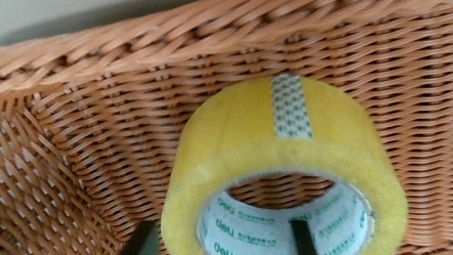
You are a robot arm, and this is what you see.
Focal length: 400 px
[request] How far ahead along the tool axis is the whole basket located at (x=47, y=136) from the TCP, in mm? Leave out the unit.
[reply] 54
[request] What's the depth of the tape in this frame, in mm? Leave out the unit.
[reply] 172
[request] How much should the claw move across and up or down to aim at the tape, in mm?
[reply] right: 27, then up: 48
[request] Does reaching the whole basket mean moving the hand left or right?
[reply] left
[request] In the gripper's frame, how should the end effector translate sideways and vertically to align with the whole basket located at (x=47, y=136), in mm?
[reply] left: 99, then up: 32
